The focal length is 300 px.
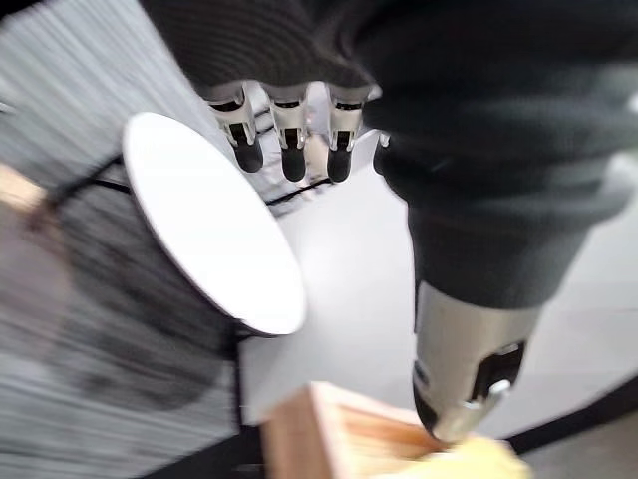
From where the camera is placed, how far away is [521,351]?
92 millimetres

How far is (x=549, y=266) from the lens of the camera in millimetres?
60

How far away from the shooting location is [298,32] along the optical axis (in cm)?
6.5

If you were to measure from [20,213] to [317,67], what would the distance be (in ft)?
3.081

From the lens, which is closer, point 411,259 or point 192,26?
point 192,26

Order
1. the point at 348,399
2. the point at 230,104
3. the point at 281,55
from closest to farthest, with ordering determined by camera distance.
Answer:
the point at 281,55
the point at 230,104
the point at 348,399

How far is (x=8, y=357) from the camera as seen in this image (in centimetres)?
54.9

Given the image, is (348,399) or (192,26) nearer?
(192,26)

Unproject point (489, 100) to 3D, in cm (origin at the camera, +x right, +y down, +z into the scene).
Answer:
(2.4, -2.2, 4.5)

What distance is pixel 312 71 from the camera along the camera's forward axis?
0.268ft

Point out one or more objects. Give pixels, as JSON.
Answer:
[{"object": "white round table", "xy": [214, 240]}]

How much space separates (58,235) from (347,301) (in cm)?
78.8

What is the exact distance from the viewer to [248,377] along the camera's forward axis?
0.917m

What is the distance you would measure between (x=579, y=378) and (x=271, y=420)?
63.1 cm

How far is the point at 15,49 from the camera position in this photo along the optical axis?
0.900 meters

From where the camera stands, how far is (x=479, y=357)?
8.8cm

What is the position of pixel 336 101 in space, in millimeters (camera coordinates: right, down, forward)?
(4, -68, 140)

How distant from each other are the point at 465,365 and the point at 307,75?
0.098 m
